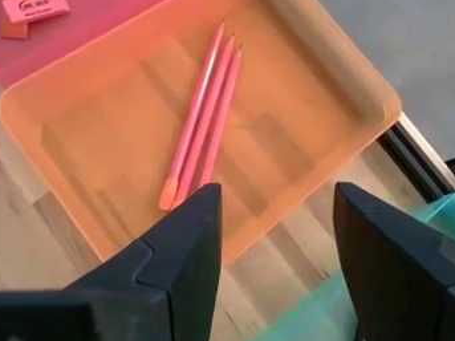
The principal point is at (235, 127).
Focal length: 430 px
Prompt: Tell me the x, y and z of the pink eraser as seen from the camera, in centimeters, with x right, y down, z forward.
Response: (-17.4, -10.5, 36.9)

